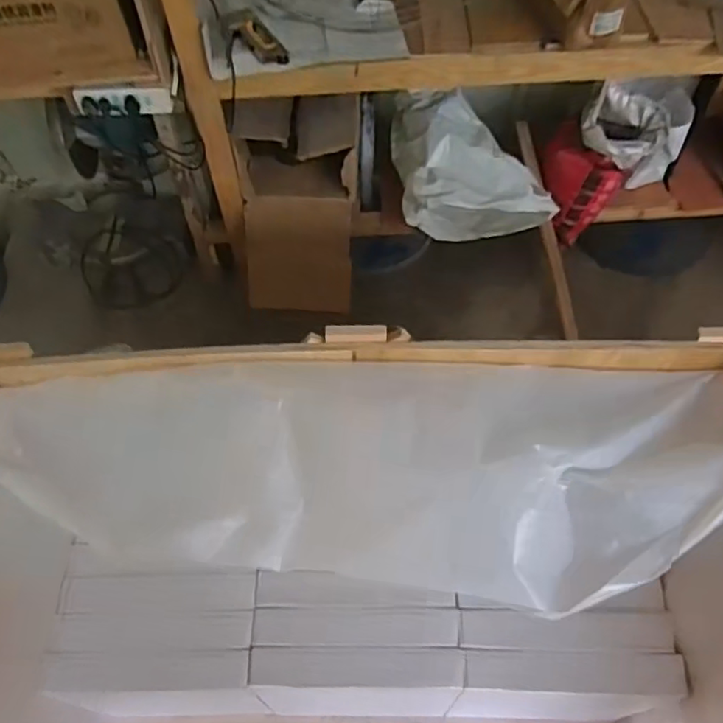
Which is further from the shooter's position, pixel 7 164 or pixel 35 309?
pixel 7 164

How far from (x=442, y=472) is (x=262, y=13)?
1.14 meters

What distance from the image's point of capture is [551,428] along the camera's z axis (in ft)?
2.75

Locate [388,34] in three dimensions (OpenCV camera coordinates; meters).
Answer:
(0.055, -0.699, 1.447)

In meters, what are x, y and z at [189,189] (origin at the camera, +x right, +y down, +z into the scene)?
(-0.459, -0.433, 1.645)

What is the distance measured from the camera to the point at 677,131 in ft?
5.74

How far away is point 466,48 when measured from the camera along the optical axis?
4.745 ft

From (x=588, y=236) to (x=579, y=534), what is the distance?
56.77 inches

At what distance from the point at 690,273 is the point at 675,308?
11.2 cm

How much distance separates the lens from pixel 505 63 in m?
1.42

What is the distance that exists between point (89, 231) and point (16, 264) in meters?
0.27

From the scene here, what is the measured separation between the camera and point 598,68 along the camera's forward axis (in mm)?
1398

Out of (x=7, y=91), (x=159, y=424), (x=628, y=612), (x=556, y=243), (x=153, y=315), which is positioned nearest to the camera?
(x=159, y=424)

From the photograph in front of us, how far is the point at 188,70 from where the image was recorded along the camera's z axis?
1.36 meters

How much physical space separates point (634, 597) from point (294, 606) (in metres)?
0.53

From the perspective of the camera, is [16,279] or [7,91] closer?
[7,91]

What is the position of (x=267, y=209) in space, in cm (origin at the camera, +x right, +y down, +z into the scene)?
(-24.9, -37.4, 161.0)

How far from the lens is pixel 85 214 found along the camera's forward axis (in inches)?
76.58

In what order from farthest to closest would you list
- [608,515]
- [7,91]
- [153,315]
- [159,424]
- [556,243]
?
[153,315] > [556,243] > [7,91] > [159,424] > [608,515]

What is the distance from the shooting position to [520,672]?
825mm

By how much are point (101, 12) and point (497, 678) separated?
4.745 feet

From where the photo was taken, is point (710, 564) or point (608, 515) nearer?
point (608, 515)

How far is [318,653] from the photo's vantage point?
0.85 meters
